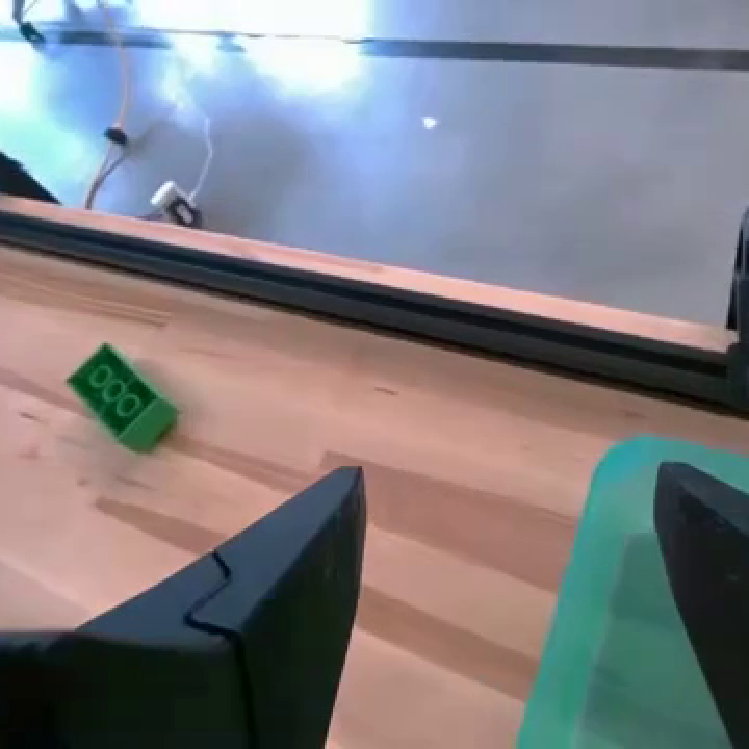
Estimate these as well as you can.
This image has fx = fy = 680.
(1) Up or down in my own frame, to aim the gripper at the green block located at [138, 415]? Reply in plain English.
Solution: It's down in the gripper's frame.
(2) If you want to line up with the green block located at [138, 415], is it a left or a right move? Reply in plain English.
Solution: I'm going with left.
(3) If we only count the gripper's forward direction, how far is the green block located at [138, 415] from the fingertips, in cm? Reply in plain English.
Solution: Roughly 23.9 cm ahead of the tips.
